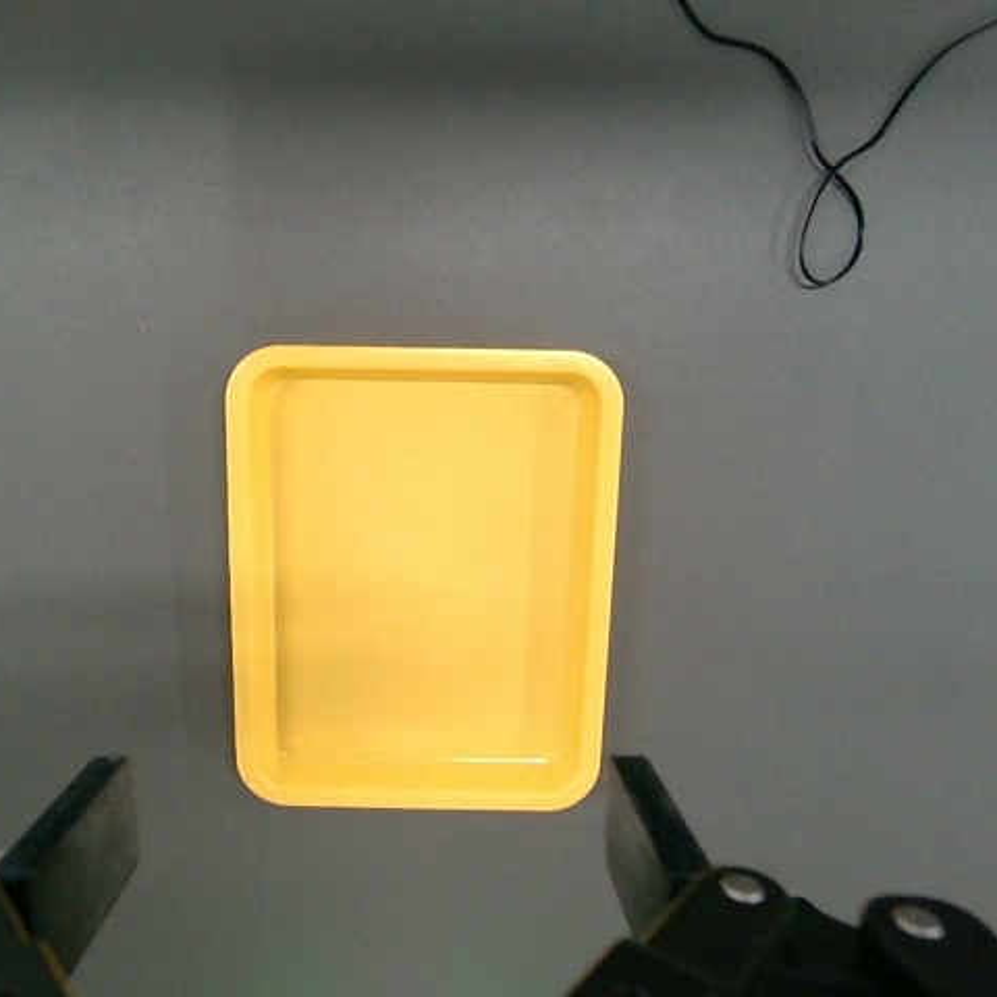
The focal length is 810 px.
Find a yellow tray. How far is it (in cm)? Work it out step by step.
Pixel: (424, 497)
Edge pixels: (418, 805), (425, 349)
Span in pixels = √((425 − 418)² + (805 − 349)²) = 456 px
Physical span ≈ 33.3 cm
Depth = focal length × physical span ÷ span in pixels = 810 × 33.3 ÷ 456 = 59.2 cm
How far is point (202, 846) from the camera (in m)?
0.63
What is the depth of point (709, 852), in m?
0.62
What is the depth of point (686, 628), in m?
0.59
